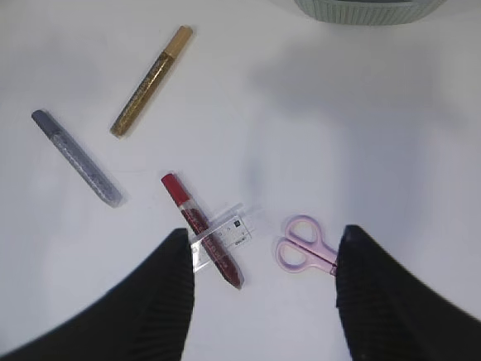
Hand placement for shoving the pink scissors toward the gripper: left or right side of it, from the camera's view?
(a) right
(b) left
a
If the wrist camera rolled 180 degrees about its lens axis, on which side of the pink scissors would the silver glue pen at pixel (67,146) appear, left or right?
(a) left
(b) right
b
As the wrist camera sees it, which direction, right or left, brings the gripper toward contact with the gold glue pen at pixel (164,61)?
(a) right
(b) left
b
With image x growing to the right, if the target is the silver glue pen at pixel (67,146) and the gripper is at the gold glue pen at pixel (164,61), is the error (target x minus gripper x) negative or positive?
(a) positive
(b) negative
b
